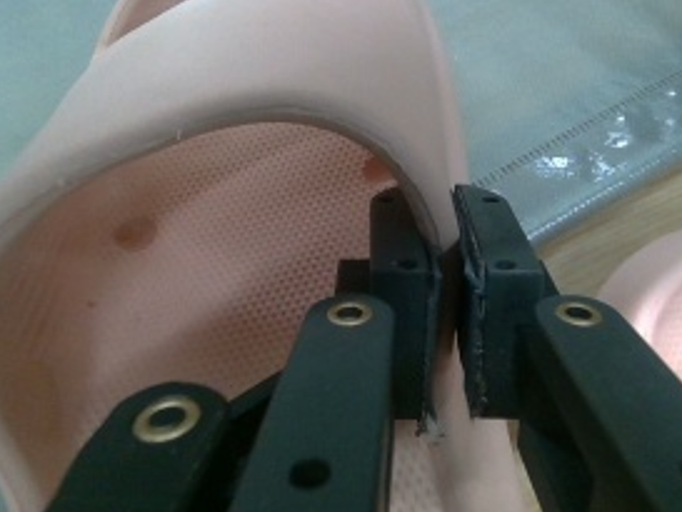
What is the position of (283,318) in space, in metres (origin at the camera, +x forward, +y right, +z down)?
(0.133, -0.013, 0.015)

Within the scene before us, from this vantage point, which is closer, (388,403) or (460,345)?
(388,403)

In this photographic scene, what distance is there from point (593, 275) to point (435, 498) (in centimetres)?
9.1

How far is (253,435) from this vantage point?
0.230 ft

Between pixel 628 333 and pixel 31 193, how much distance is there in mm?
87

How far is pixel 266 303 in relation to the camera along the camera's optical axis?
0.134 m

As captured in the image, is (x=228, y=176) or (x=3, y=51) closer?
(x=228, y=176)

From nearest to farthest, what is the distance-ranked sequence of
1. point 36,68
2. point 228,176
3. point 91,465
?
point 91,465
point 228,176
point 36,68

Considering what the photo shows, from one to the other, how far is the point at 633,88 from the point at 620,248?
2.52 inches

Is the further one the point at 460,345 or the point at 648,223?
the point at 648,223

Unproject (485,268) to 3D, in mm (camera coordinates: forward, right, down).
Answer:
(79, 22, 2)

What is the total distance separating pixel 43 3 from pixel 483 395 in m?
0.258

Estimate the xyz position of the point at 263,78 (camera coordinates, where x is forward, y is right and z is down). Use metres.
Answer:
(0.084, -0.012, -0.027)

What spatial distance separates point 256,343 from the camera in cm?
13.1

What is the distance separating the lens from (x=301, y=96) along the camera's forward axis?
8.3 cm

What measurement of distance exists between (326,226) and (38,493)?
0.080 m

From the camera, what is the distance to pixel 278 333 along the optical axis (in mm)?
132

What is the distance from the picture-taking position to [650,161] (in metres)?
0.163

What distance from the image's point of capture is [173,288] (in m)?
0.140

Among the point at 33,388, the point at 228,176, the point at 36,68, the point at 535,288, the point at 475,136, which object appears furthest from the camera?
the point at 36,68

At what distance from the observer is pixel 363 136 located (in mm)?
87

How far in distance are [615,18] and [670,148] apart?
2.48 inches

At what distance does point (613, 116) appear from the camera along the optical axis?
174 millimetres
